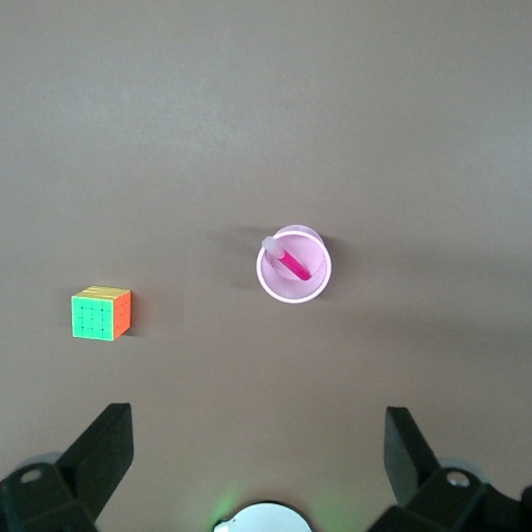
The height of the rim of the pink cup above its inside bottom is 8.3 centimetres.
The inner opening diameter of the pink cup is 8.3 centimetres.
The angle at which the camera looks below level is 77 degrees.
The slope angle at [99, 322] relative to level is 0 degrees.
